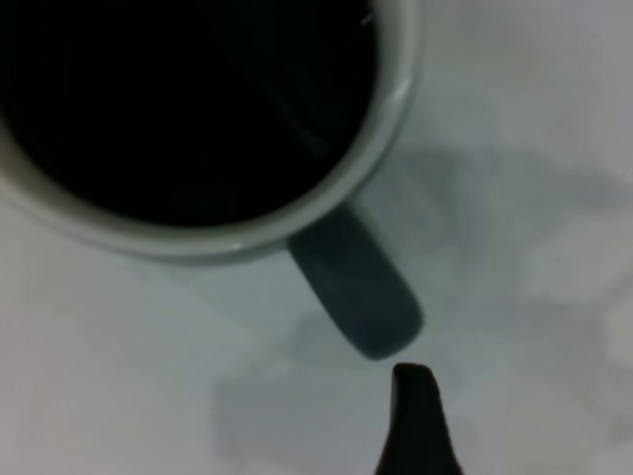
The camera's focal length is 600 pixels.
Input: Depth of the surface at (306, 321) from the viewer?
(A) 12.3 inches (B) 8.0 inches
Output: B
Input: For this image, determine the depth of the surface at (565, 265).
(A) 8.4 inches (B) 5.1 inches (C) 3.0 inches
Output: A
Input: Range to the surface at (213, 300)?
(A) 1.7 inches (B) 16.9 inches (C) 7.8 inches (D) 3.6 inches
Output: C
